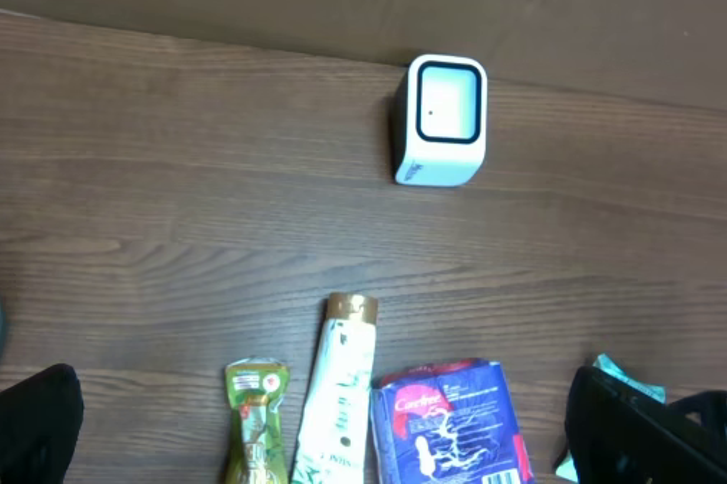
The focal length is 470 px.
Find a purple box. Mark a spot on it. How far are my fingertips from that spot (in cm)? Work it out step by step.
Where the fingertips would meet: at (313, 392), depth ≈ 9.5 cm
Purple box: at (448, 440), depth ≈ 39.8 cm
Ahead = object depth - fingertip depth = 39.8 - 9.5 = 30.3 cm
Right of the fingertips ≈ 11.3 cm
Down from the fingertips ≈ 14.9 cm
Total distance = √(ahead² + right² + down²) = √(30.3² + 11.3² + 14.9²) = 35.6 cm
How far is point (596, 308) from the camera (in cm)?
53.0
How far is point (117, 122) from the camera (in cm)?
50.2
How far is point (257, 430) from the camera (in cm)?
38.4
